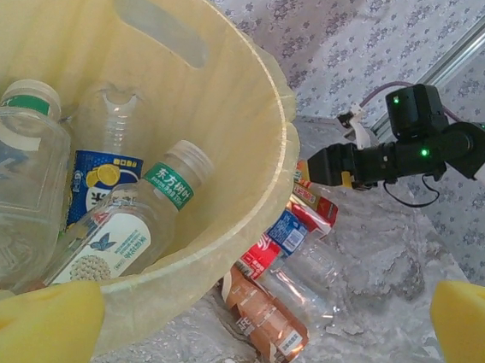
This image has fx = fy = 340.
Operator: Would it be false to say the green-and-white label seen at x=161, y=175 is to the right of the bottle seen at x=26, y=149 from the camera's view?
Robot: No.
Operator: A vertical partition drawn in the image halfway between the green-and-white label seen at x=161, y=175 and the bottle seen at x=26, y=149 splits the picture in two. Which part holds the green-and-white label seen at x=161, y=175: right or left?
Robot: Right.
